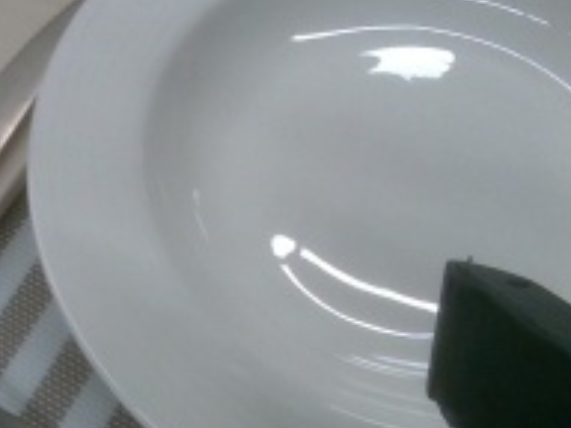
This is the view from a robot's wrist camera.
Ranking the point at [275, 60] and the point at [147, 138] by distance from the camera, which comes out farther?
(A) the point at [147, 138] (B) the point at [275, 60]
(B) the point at [275, 60]
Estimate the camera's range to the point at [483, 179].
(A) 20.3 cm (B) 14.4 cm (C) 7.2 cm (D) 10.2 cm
(A) 20.3 cm
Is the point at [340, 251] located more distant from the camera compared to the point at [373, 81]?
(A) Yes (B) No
(B) No
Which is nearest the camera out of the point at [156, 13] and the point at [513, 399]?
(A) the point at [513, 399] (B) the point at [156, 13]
(A) the point at [513, 399]
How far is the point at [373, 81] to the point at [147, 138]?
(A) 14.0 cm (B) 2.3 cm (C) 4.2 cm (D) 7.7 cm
(D) 7.7 cm
